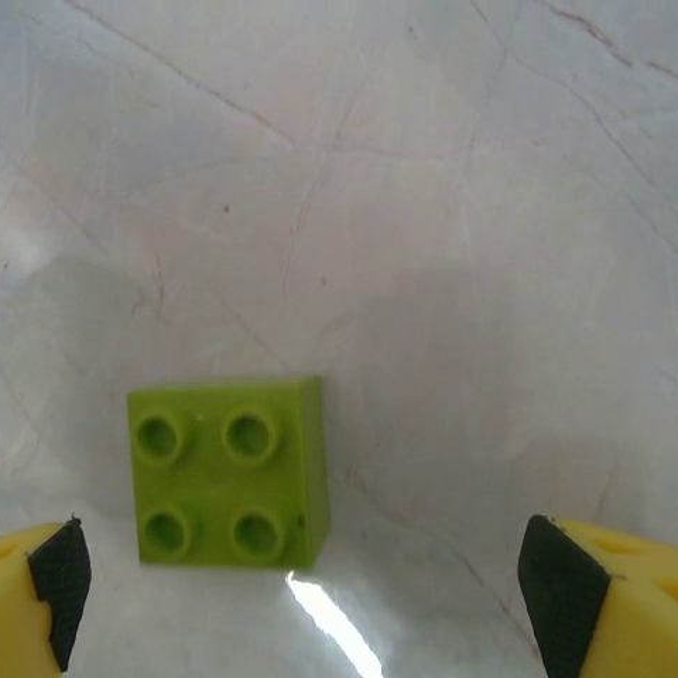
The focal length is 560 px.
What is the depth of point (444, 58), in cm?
10.1
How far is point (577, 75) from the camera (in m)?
0.096
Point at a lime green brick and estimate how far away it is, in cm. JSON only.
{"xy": [226, 455], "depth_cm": 9.3}
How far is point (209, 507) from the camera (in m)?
0.094
